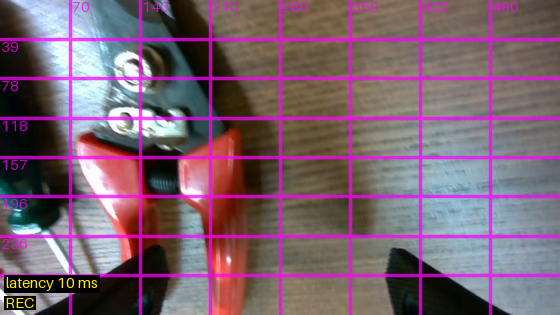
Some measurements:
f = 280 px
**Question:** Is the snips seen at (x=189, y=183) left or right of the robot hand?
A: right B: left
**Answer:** B

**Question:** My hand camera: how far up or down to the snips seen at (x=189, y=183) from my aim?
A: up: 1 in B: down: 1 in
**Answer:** A

